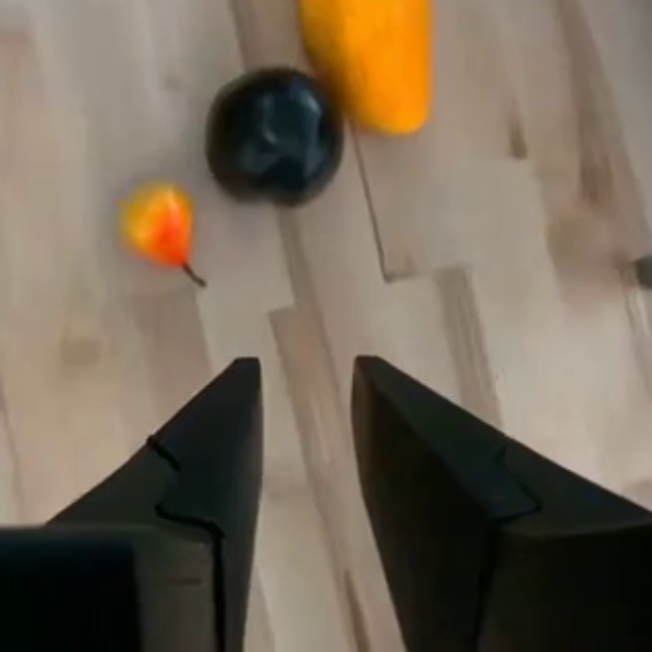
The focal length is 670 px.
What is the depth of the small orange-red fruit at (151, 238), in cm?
26.8
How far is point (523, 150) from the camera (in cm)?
32.7
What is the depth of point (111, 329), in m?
0.289
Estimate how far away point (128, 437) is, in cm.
28.9
